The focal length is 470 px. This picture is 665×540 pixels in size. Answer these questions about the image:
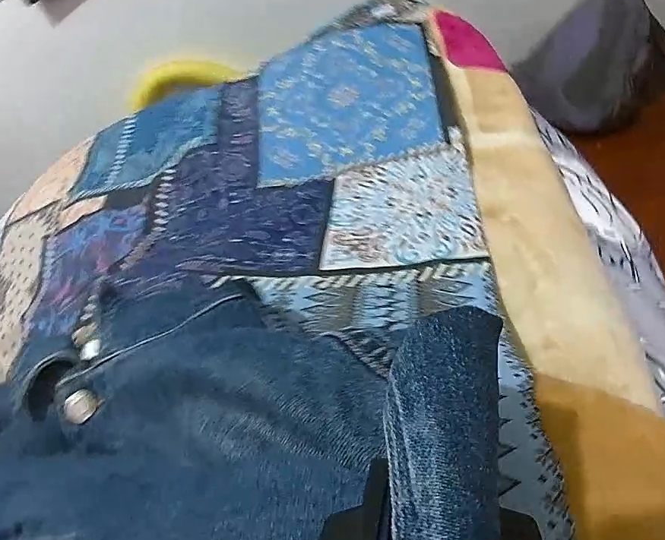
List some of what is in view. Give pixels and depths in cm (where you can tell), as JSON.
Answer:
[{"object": "denim garment", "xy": [444, 451]}, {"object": "beige blanket", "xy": [534, 237], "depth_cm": 34.4}, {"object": "grey bag", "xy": [603, 56], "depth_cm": 92.9}]

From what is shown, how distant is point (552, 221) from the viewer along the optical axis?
35.9 centimetres

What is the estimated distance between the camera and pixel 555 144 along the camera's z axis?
0.48 m

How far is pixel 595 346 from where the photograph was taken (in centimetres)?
26.0

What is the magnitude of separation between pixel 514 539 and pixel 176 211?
1.572 ft

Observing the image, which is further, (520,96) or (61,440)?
(520,96)

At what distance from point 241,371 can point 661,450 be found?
187 mm

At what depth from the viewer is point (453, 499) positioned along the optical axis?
3.02 inches

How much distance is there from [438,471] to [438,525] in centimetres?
1.2

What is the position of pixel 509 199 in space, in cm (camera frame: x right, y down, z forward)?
(14.7, -6.4, 37.8)

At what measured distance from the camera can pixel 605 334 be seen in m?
0.27

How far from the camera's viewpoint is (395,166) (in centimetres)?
42.9

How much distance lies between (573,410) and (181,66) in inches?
51.82

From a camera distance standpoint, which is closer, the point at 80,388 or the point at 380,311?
the point at 80,388

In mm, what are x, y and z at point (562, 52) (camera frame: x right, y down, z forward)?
(540, -585, 1003)

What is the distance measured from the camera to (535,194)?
0.38 meters

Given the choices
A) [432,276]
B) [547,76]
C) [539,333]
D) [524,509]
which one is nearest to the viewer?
[524,509]

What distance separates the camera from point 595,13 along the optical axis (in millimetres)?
906
